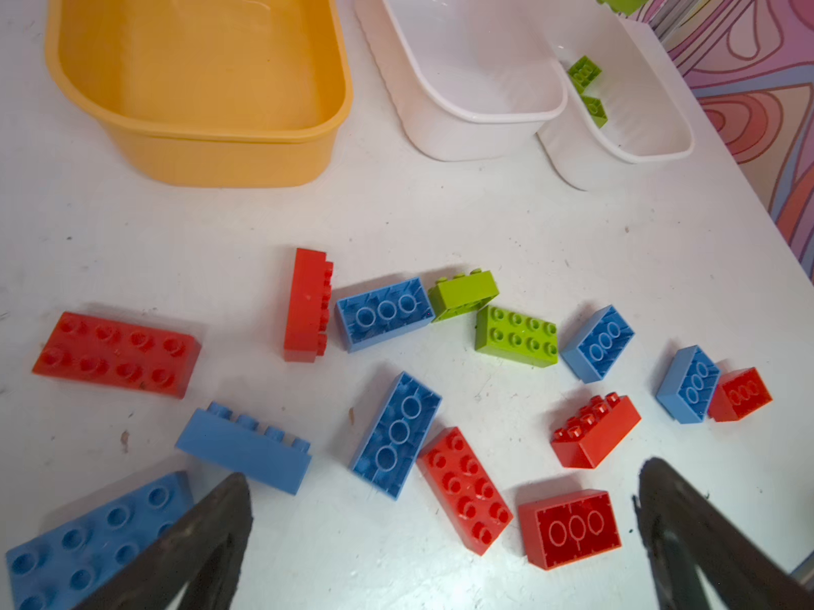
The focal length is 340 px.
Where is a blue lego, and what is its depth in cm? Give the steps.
Position in the image: (380, 314)
Opposite edges: (342, 327), (428, 298)
Size in pixels = √((428 − 342)² + (327 − 298)²) = 91 px
Real size ≈ 6.5 cm
Depth = focal length × real size ÷ size in pixels = 340 × 6.5 ÷ 91 = 24.3 cm
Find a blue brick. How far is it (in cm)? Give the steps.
Position in the image: (384, 460)
Opposite edges: (373, 423), (422, 446)
Size in pixels = √((422 − 373)² + (446 − 423)²) = 54 px
Real size ≈ 3.4 cm
Depth = focal length × real size ÷ size in pixels = 340 × 3.4 ÷ 54 = 21.4 cm
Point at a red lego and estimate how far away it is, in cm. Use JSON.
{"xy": [95, 350], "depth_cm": 18.3}
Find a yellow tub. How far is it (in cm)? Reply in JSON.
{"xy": [214, 85], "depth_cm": 28.0}
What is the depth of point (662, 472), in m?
0.074
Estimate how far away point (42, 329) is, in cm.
19.2
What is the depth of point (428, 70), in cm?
37.2
